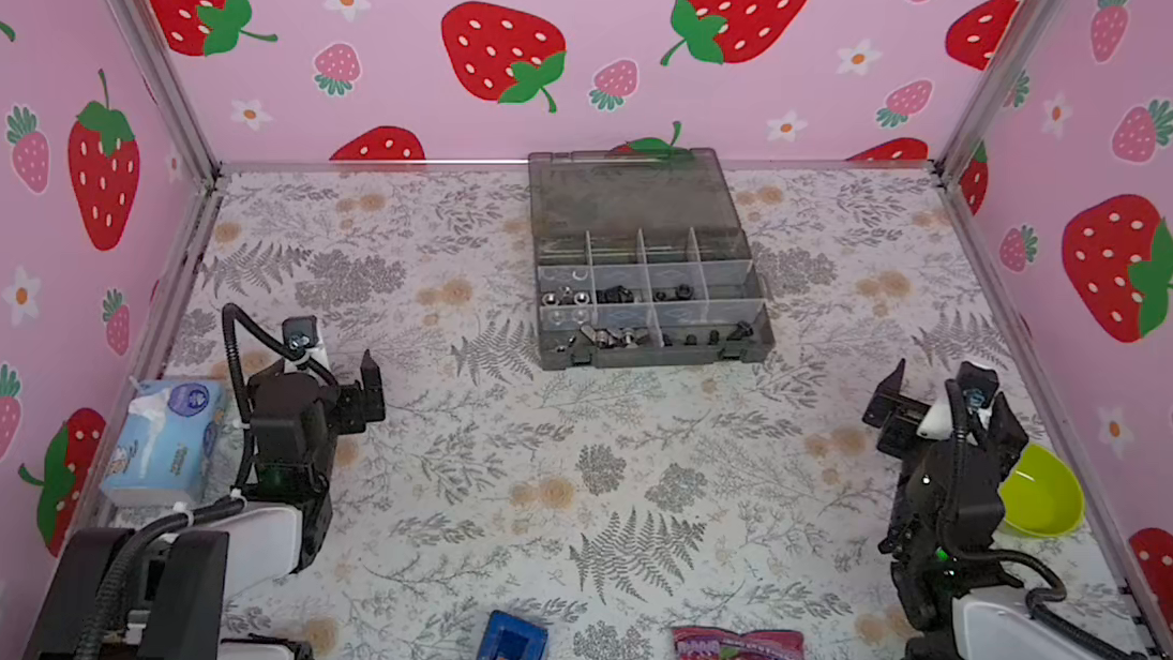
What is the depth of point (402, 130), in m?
1.225
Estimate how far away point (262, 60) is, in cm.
110.9
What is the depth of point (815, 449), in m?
0.937
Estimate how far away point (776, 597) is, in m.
0.833
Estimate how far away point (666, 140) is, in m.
1.240
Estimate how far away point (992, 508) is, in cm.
63.3
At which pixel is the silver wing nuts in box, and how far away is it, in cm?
(607, 336), 102.3 cm
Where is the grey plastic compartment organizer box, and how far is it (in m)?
(646, 257), 1.152 m
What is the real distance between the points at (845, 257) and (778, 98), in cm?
25.8
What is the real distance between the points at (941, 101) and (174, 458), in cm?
114.8
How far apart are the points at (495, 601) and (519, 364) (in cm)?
29.0
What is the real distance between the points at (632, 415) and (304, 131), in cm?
66.3
